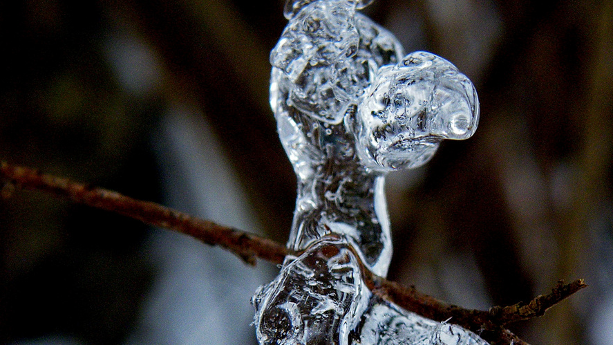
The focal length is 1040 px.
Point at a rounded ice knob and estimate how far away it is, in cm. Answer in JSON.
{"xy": [414, 111], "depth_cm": 11.5}
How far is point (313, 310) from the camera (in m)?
0.12
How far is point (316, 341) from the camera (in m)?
0.12
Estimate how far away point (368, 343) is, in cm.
12.4
